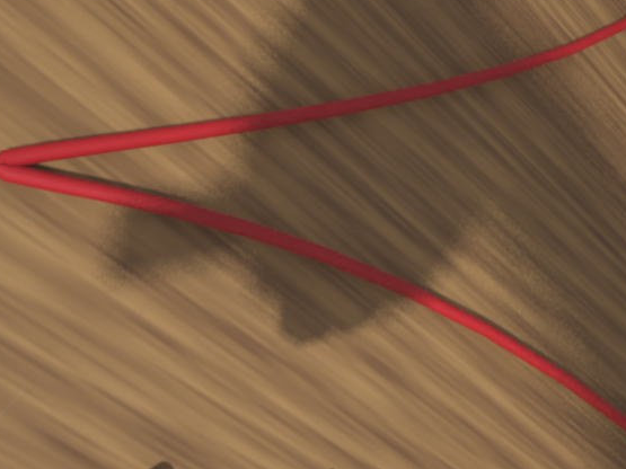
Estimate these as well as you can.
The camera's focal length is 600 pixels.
Let me know the depth of the point at 328,38. (Unit: inches) Reply in plain English. The depth is 7.9 inches.
How far away does the point at 28,276 sit from the point where this was shot in inches? Reply in plain English. The point at 28,276 sits about 6.0 inches away.
The point at 201,31 is how far from the point at 261,265 in inches? Reply in plain English. The distance is about 2.9 inches.
How far from the camera would you say the point at 131,133 is in inches? Reply in plain English. It's about 6.5 inches away.
What's the depth to the point at 41,93 in inches? Reply in plain English. Roughly 6.3 inches.
distance camera the point at 201,31
(Unit: inches) Reply in plain English. The point at 201,31 sits about 7.1 inches away.
Checking: how far is the point at 159,466 from the point at 41,93 in inches? Reply in plain English. Roughly 4.1 inches in a straight line.
